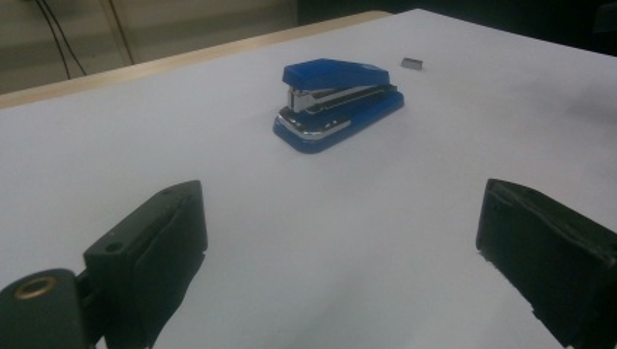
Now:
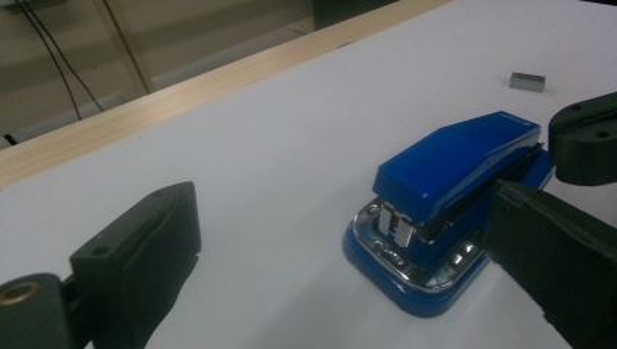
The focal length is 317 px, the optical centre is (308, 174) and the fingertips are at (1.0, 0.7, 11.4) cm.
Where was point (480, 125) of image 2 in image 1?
[347, 62]
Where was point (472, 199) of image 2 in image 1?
[341, 100]
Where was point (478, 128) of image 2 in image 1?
[344, 62]
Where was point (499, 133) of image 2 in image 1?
[355, 65]
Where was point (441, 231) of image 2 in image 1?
[320, 109]
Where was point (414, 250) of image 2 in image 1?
[303, 117]
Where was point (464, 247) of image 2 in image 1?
[333, 121]
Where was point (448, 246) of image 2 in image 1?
[324, 120]
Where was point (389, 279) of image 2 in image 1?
[293, 137]
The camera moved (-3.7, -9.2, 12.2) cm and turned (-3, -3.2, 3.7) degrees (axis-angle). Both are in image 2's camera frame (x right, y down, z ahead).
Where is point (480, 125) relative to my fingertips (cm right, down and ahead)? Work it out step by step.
Same point in image 1: (347, 62)
Lens distortion: small
Without the rotation = (347, 62) rotated by (3, 3.2, -3.7) degrees = (358, 39)
Shift in x = 358 - 480 = -122 px
Pixels from centre = 358 - 308 = 50 px
Depth = (focal length * move right - pixels from centre * move ahead) / shift = (317 * (-3.7) - 50 * 12.2) / (-122) = (-1172.9 - 610) / (-122) = -1782.9 / (-122) = 14.6 cm
Right of the camera = (x - centre x) * depth / focal length = (480 - 308) * 14.6 / 317 = 7.9 cm
Down from the camera = (y - centre y) * depth / focal length = (125 - 174) * 14.6 / 317 = -2.3 cm
Offset = (right, down, depth) - fingertips = (7.9, -2.3, 14.6) - (1.0, 0.7, 11.4) = (6.9, -3.0, 3.2) cm
If I closed now, would that point be between the fingertips? no
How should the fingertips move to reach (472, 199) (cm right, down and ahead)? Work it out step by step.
Same point in image 1: (341, 100)
Lens distortion: small
Without the rotation = (341, 100) rotated by (3, 3.2, -3.7) degrees = (354, 79)
Shift in y = 79 - 199 = -120 px
Pixels from centre = 79 - 174 = -95 px
Depth = (focal length * move down - pixels from centre * move ahead) / shift = (317 * (-9.2) - (-95) * 12.2) / (-120) = (-2916.4 - (-1159)) / (-120) = -1757.4 / (-120) = 14.6 cm
Right of the camera = (x - centre x) * depth / focal length = (472 - 308) * 14.6 / 317 = 7.6 cm
Down from the camera = (y - centre y) * depth / focal length = (199 - 174) * 14.6 / 317 = 1.2 cm
Offset = (right, down, depth) - fingertips = (7.6, 1.2, 14.6) - (1.0, 0.7, 11.4) = (6.6, 0.5, 3.2) cm
If I closed now, would that point be between the fingertips? no
